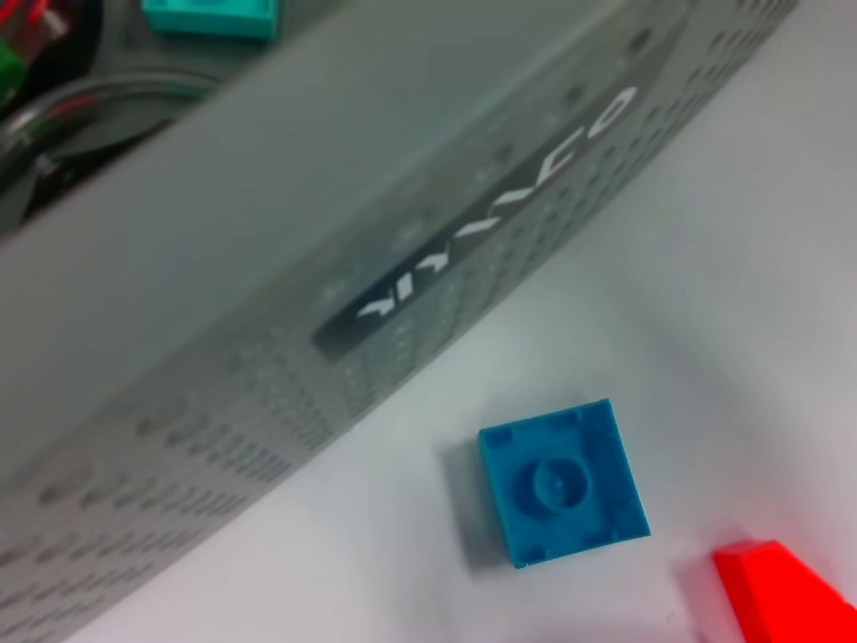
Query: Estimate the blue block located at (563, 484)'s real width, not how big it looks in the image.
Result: 31 mm
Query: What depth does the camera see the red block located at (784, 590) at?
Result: 177 mm
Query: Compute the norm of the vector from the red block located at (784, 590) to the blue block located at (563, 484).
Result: 51 mm
